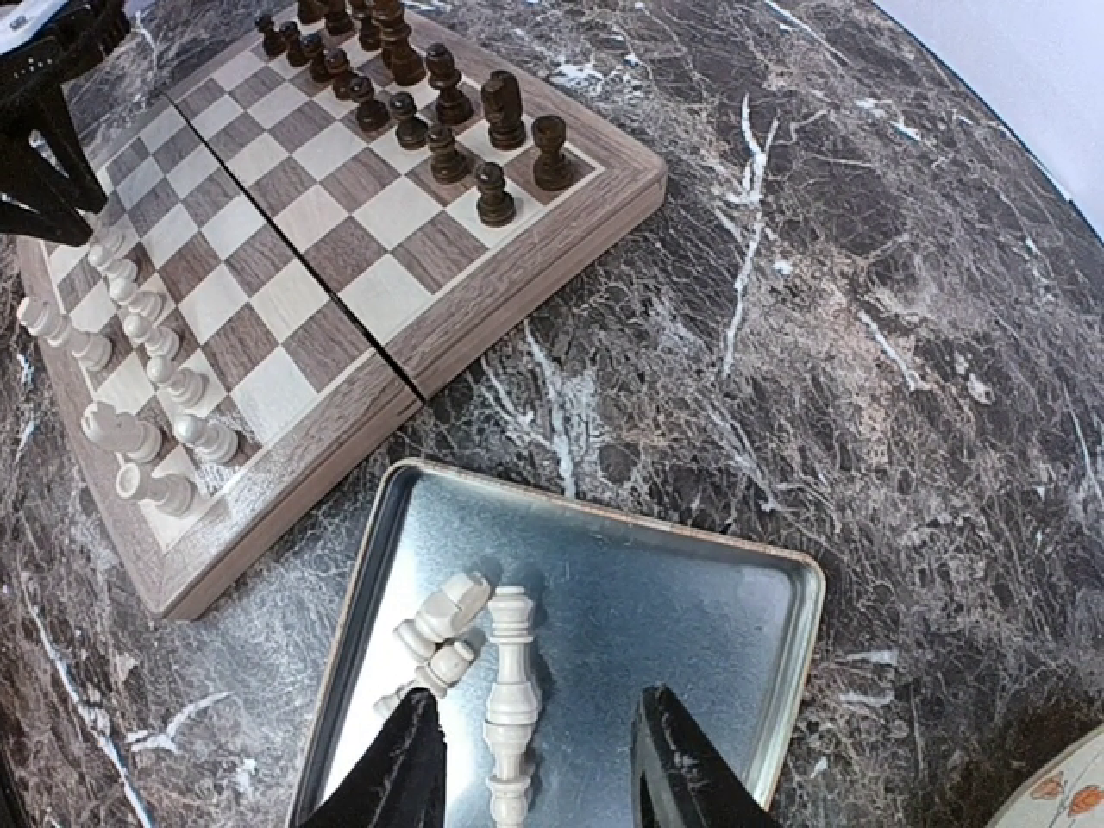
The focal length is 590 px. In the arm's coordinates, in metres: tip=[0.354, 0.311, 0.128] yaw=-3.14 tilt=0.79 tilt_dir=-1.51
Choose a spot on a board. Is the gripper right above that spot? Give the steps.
Board: pixel (332, 283)
Going straight down, the gripper lands at: (559, 664)
Gap right in the image ≈ -0.091 m
Gap up in the image ≈ 0.146 m
Image right, in the arm's axes = (cos(yaw), sin(yaw)) = (cos(-3.14), sin(-3.14)) = (-1.000, -0.002)
Image up, in the arm's axes = (-sin(yaw), cos(yaw)) = (0.002, -1.000)
Move = gap right × image right + gap up × image up = -0.091 × (-1.000, -0.002) + 0.146 × (0.002, -1.000) = (0.091, -0.146) m
New position = tip + move = (0.354, 0.311) + (0.091, -0.146) = (0.445, 0.165) m
Distance to move = √(0.091² + (-0.146)²) = 0.172 m
Lined up (within 0.02 m)? 0.172 ≥ 0.02, so no
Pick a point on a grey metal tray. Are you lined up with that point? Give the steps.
Grey metal tray: pixel (646, 602)
Going straight down, the gripper lands at: (559, 664)
Gap right in the image ≈ 0.032 m
Gap up in the image ≈ 0.023 m
Image right, in the arm's axes = (cos(yaw), sin(yaw)) = (cos(-3.14), sin(-3.14)) = (-1.000, -0.002)
Image up, in the arm's axes = (-sin(yaw), cos(yaw)) = (0.002, -1.000)
Move = gap right × image right + gap up × image up = 0.032 × (-1.000, -0.002) + 0.023 × (0.002, -1.000) = (-0.032, -0.023) m
New position = tip + move = (0.354, 0.311) + (-0.032, -0.023) = (0.322, 0.288) m
Distance to move = √((-0.032)² + (-0.023)²) = 0.039 m
Lined up (within 0.02 m)? 0.039 ≥ 0.02, so no
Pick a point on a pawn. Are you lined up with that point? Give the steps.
Pawn: pixel (451, 163)
Going straight down, the gripper lands at: (559, 664)
Gap right in the image ≈ -0.042 m
Gap up in the image ≈ 0.196 m
Image right, in the arm's axes = (cos(yaw), sin(yaw)) = (cos(-3.14), sin(-3.14)) = (-1.000, -0.002)
Image up, in the arm's axes = (-sin(yaw), cos(yaw)) = (0.002, -1.000)
Move = gap right × image right + gap up × image up = -0.042 × (-1.000, -0.002) + 0.196 × (0.002, -1.000) = (0.042, -0.196) m
New position = tip + move = (0.354, 0.311) + (0.042, -0.196) = (0.396, 0.115) m
Distance to move = √(0.042² + (-0.196)²) = 0.200 m
Lined up (within 0.02 m)? 0.200 ≥ 0.02, so no
